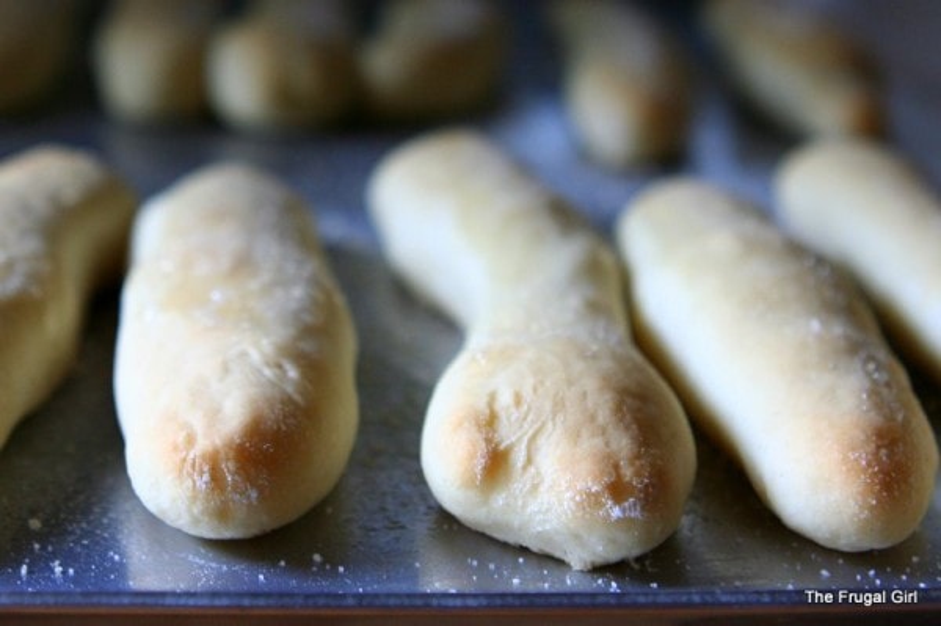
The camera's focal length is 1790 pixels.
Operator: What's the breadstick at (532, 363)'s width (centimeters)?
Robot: Just about 4.5 cm.
